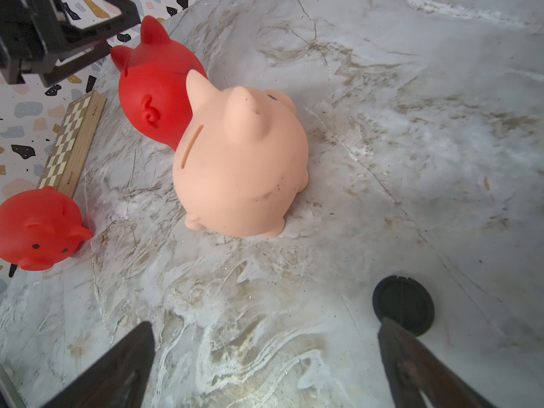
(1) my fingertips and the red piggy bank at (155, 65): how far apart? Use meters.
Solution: 0.264 meters.
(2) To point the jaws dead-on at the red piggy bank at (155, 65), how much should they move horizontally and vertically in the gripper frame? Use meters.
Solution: Left: 0.120 meters, then up: 0.100 meters.
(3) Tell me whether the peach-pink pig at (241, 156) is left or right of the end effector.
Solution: Left.
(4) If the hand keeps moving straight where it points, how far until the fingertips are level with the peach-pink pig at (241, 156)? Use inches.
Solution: 3.2 inches.
